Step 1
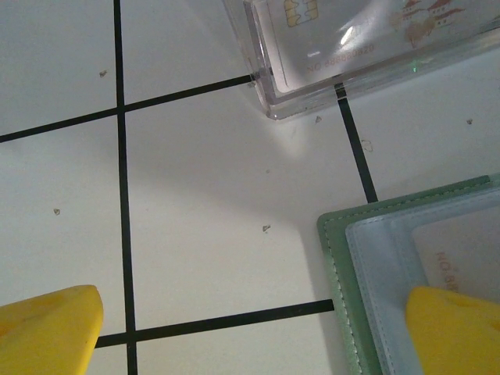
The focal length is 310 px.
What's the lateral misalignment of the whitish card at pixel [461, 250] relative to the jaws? 2.6 in right
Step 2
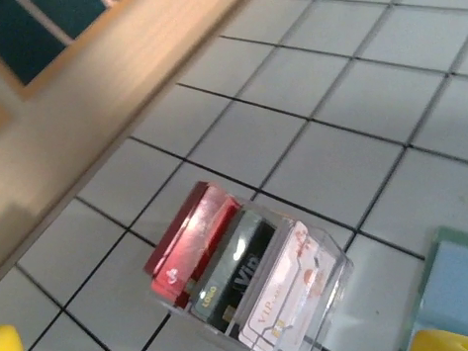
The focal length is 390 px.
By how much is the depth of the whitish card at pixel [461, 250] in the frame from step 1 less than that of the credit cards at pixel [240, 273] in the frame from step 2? 7.5 in
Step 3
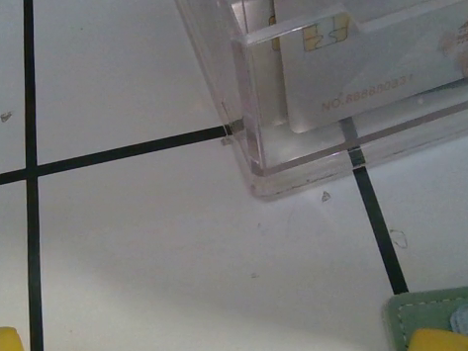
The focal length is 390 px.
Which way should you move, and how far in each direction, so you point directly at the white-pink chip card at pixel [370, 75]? 1.5 in right and 2.3 in up
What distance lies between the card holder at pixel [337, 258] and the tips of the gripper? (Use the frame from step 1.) 1.4 in
